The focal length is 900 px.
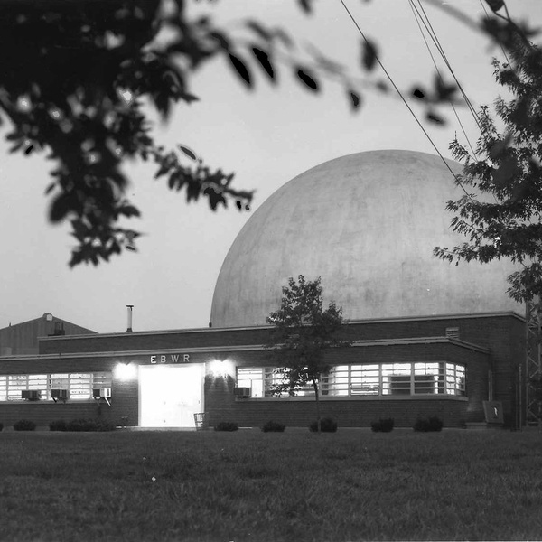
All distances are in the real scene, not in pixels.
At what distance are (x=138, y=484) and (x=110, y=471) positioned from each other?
1548mm

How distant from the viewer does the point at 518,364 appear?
1890 inches

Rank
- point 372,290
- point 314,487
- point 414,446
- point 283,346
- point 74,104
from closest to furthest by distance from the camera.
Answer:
point 74,104
point 314,487
point 414,446
point 283,346
point 372,290

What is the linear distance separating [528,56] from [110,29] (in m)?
2.11

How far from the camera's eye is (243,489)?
30.9 ft

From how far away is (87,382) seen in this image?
5022cm

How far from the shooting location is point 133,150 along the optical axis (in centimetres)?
404

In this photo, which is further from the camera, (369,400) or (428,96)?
(369,400)

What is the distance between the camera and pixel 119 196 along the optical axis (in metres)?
3.78

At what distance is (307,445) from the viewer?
1888 cm

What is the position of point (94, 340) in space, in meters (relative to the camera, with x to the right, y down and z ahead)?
(-10.66, 4.17, 54.59)

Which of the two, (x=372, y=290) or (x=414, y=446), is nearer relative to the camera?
(x=414, y=446)

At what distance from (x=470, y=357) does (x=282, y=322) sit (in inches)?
524

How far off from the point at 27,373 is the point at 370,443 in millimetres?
36583

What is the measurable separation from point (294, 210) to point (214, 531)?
47.8 m

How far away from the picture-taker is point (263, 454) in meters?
14.9

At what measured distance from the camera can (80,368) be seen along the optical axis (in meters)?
50.5

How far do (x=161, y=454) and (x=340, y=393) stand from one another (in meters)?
28.8

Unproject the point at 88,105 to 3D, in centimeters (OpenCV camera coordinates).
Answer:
(-74, -67, 364)

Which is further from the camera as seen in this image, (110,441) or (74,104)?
(110,441)

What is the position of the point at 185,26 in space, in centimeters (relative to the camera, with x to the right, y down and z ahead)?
(-33, -93, 345)

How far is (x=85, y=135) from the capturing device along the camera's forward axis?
12.1ft

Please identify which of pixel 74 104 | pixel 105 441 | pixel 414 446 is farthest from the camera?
pixel 105 441
